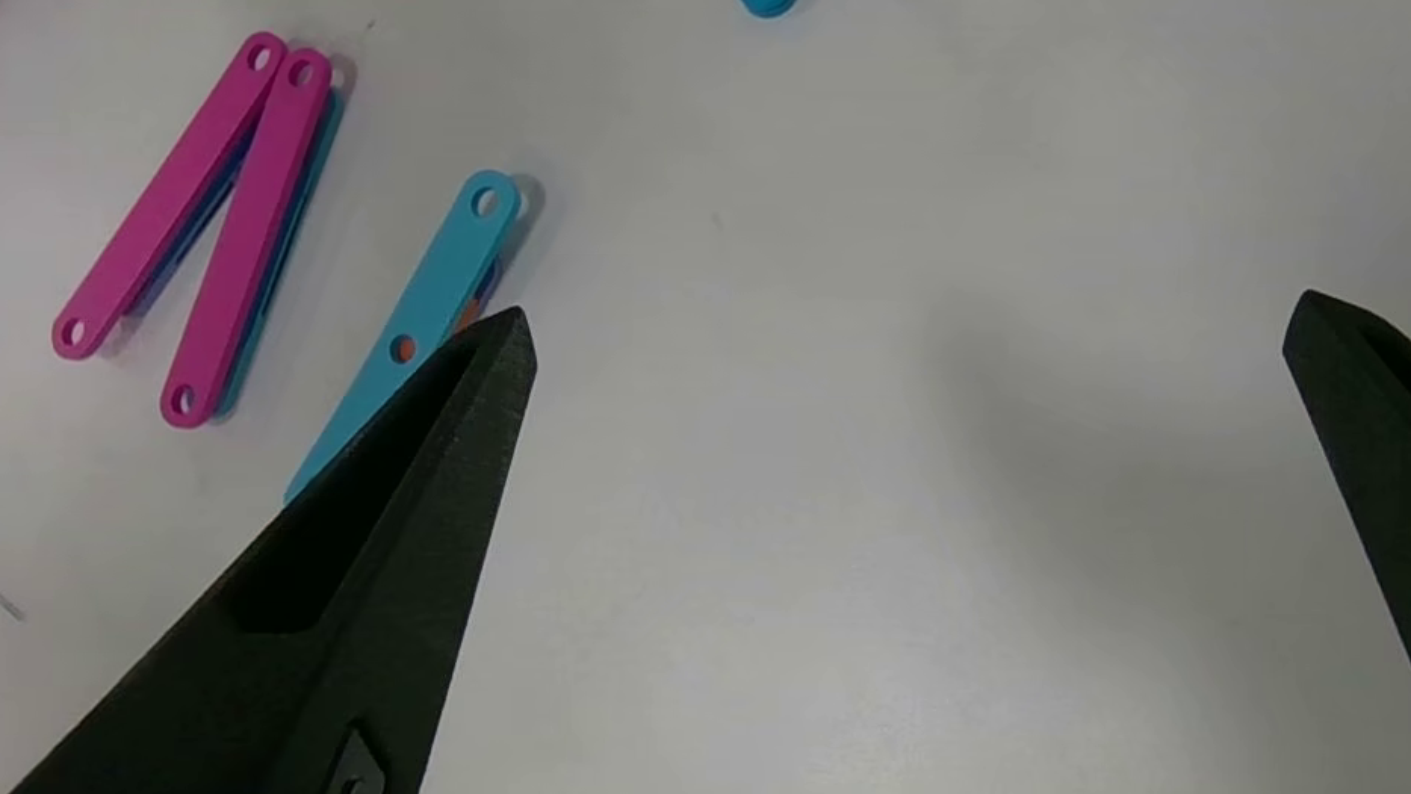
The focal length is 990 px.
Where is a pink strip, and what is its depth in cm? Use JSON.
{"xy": [198, 158], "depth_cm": 32.5}
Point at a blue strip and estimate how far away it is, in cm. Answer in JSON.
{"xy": [454, 274], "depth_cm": 28.9}
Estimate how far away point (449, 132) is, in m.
0.314
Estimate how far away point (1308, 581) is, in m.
0.223
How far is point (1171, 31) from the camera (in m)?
0.257
